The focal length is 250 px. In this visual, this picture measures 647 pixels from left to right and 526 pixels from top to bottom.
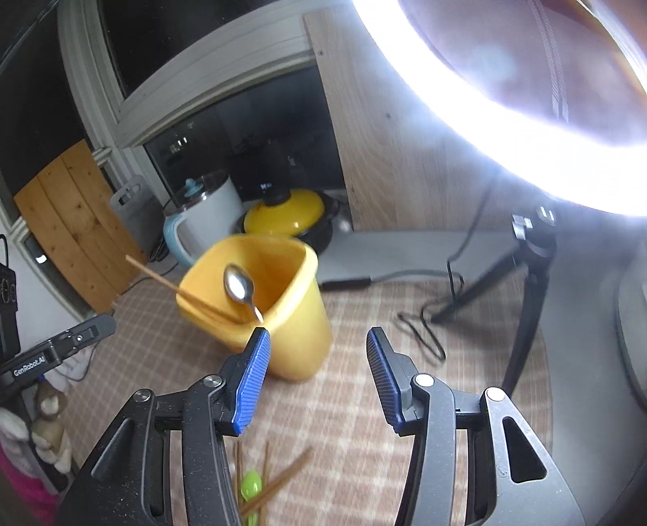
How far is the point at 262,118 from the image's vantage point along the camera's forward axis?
0.462 metres

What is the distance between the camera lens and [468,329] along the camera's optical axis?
0.268 meters

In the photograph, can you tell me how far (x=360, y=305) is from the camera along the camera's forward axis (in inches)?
13.53

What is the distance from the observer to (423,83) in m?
0.119

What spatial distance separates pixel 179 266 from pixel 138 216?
0.828 ft

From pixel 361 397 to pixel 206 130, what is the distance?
25.16 inches

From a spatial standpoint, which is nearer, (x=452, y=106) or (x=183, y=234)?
(x=452, y=106)

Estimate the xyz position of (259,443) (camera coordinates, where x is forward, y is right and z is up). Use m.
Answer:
(0.235, -0.070, -0.206)

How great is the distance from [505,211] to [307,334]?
0.386 meters

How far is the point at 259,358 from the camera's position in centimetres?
9.5

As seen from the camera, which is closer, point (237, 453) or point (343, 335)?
point (237, 453)

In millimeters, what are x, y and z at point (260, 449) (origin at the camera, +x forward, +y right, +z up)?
(230, -69, -211)

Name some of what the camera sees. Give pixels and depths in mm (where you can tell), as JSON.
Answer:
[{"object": "tripod", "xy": [529, 291], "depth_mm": 140}, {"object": "green spoon", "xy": [251, 487]}, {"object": "metal spoon", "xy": [239, 288], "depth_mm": 292}]

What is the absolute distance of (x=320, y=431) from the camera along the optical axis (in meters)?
0.234

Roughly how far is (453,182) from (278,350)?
35.6 cm

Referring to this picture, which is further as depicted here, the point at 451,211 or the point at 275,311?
the point at 451,211

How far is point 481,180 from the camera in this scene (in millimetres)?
324

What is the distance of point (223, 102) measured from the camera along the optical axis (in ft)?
1.451
